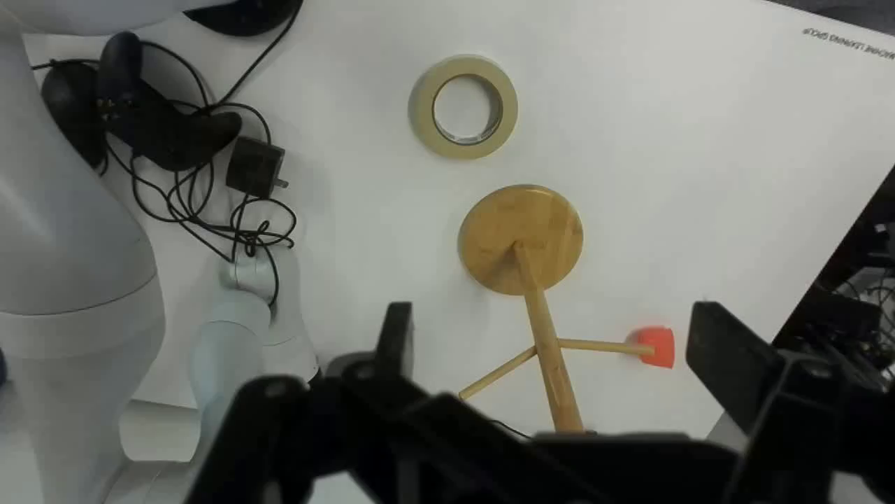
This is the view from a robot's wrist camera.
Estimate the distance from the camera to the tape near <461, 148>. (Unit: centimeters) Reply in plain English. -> Its depth is about 62.0 cm.
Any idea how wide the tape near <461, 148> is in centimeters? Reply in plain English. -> Close to 12.5 cm.
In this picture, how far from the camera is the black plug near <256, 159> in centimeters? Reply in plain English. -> It's about 59.3 cm away.
